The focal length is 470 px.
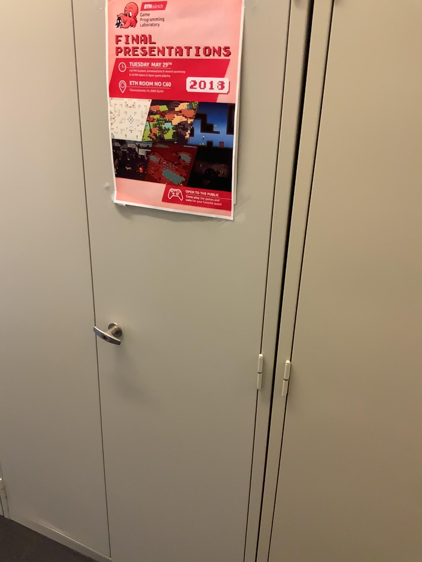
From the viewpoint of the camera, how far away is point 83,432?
4.71ft

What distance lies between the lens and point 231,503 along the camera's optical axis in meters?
1.26

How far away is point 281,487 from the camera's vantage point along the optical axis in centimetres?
116

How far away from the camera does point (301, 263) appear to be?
95 cm

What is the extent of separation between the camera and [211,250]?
1.03 meters

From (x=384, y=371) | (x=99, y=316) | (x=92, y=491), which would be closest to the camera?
(x=384, y=371)

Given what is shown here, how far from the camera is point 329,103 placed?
2.72 feet

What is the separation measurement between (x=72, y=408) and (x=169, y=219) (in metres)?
0.72

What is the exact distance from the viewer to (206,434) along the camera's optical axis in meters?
1.22

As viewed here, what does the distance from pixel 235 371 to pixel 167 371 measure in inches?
7.7

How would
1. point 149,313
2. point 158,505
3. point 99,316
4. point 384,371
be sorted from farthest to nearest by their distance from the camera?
point 158,505 > point 99,316 > point 149,313 > point 384,371

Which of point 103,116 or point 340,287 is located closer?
point 340,287

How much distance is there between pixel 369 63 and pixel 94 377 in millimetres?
1037

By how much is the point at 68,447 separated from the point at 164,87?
114cm

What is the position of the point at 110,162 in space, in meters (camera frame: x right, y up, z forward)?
(-0.23, 0.26, 1.07)

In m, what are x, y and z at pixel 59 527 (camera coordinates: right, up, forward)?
(-0.54, -0.91, 1.69)

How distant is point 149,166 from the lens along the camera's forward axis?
1.02 meters

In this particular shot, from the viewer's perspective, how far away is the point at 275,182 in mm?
917

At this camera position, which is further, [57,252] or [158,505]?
[158,505]

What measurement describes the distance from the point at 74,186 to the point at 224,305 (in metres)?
0.47

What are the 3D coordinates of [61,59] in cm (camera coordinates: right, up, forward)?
(-33, 48, 103)

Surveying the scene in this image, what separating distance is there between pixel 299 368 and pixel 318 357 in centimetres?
6
